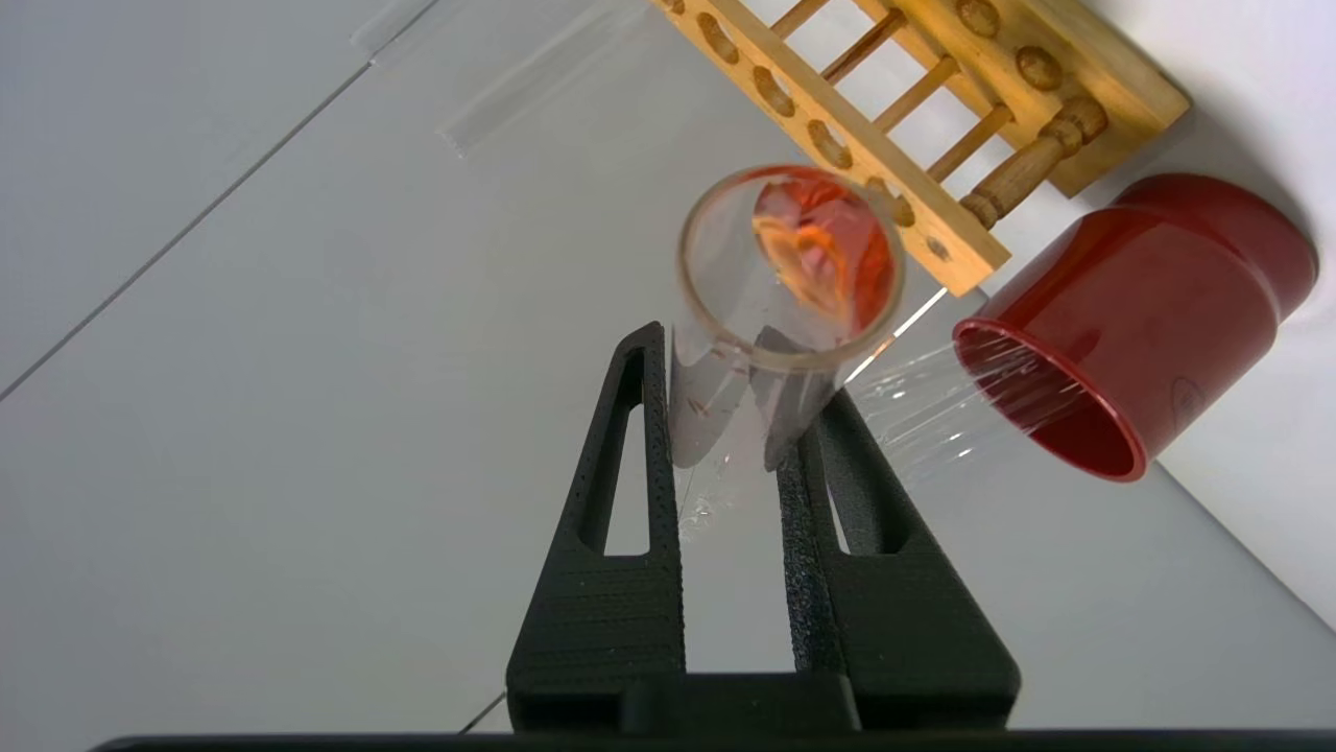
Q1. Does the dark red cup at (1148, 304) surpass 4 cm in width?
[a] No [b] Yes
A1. [b]

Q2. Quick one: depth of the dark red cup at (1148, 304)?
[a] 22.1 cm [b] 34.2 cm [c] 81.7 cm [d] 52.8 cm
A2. [a]

